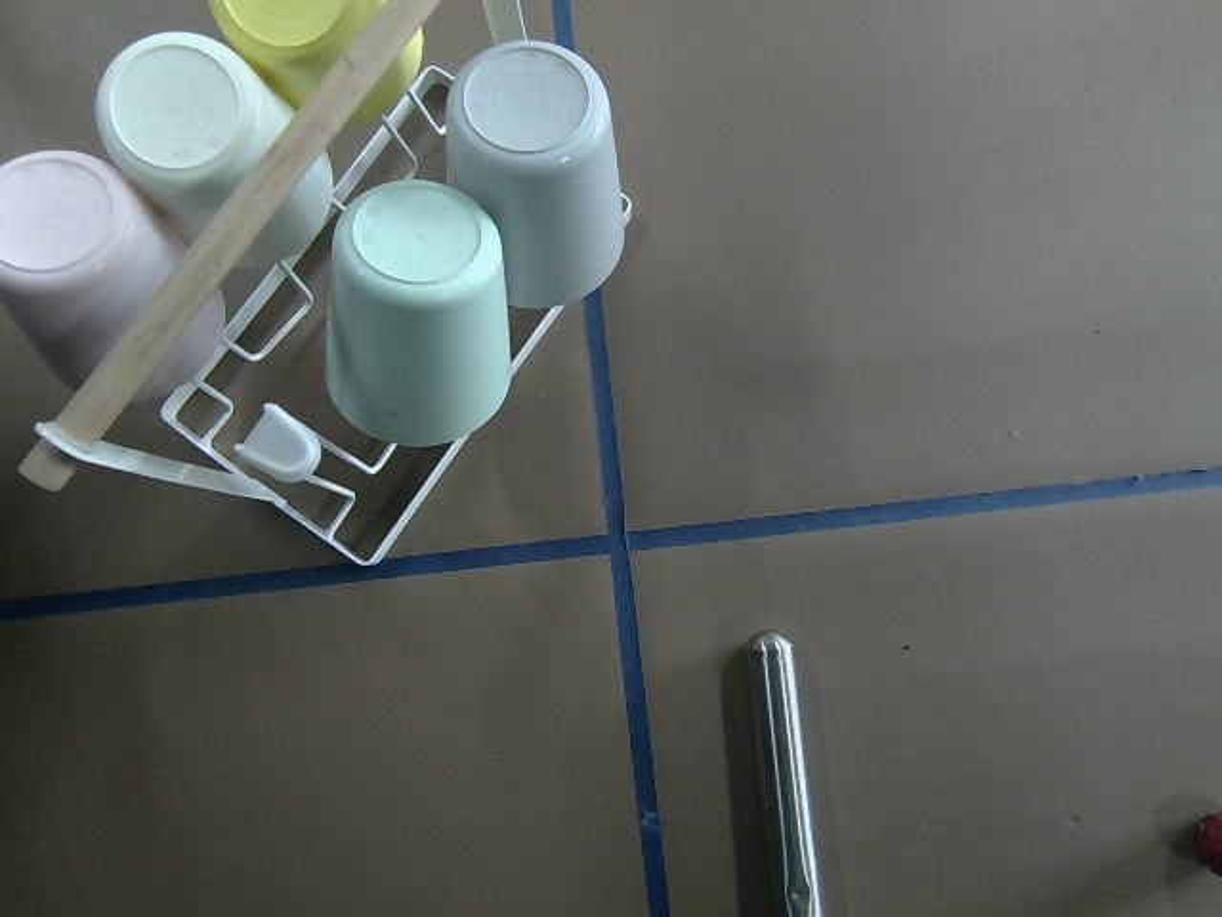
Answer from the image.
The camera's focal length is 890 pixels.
1. If I stand where the camera is, which way do I move my hand to go from the metal muddler to the cup, right or left?
Options: left | right
left
2. If you rotated the image a full 360 degrees, which side of the metal muddler would the cup be on, left or right?
Options: left | right
left
3. In a coordinate system for this image where y increases upward, would the cup get a lower y value than the metal muddler?
Options: no | yes
no
4. With y growing downward, would a filter keeping objects whose y is smaller than the y of the metal muddler keep the cup?
Options: no | yes
yes
